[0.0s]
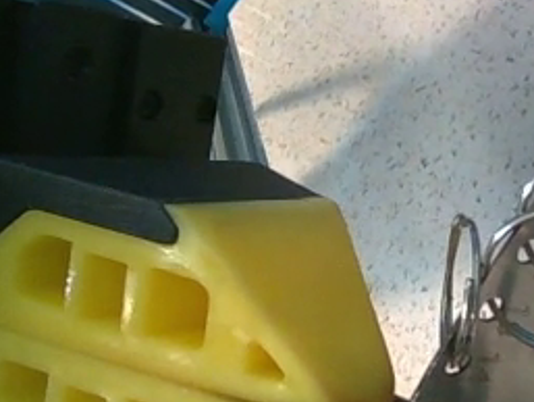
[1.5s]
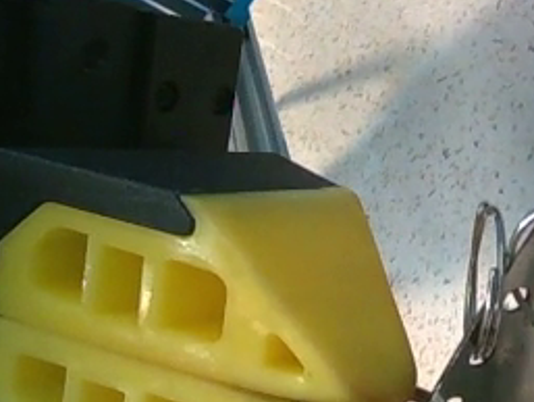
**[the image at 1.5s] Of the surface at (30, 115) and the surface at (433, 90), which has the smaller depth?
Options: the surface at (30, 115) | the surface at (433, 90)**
the surface at (30, 115)

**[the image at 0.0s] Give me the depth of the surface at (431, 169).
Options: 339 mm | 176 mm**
339 mm

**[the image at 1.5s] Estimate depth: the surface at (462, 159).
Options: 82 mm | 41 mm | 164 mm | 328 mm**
328 mm

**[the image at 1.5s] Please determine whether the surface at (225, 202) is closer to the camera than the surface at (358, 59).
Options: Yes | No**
Yes

